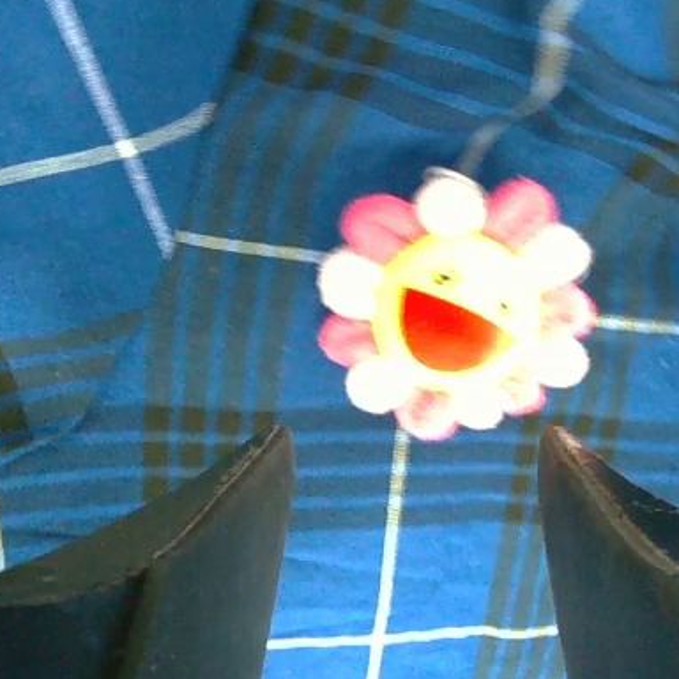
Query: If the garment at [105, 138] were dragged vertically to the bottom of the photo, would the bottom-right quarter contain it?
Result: No.
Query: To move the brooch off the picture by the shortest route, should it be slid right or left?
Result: Right.
